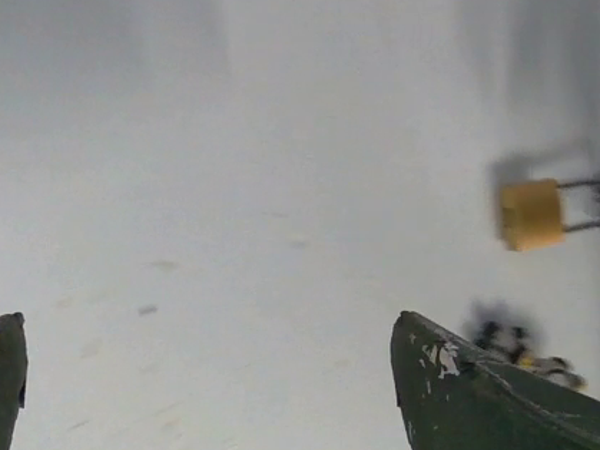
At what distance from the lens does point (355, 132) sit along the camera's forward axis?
0.252m

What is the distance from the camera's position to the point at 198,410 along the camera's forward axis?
0.212 metres

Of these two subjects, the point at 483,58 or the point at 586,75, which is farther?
the point at 586,75

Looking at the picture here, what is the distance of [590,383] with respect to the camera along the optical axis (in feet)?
1.090

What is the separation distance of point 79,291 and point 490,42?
0.700 feet

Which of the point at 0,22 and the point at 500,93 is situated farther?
the point at 500,93

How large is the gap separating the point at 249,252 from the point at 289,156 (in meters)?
0.040

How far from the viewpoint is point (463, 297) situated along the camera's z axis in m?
0.283

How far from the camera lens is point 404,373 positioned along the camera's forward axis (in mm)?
142

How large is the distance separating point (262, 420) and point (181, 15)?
148mm

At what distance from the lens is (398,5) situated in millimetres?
265

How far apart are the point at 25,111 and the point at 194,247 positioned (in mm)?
71

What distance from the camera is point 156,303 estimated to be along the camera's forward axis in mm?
204

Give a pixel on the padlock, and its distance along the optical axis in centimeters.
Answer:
(530, 214), 29.6 centimeters

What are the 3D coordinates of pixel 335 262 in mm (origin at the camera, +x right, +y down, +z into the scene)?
(13, 15, 245)

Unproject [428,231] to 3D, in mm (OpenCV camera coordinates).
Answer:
(54, 3, 273)

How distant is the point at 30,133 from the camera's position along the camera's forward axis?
0.601ft

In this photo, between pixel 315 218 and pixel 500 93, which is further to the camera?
pixel 500 93
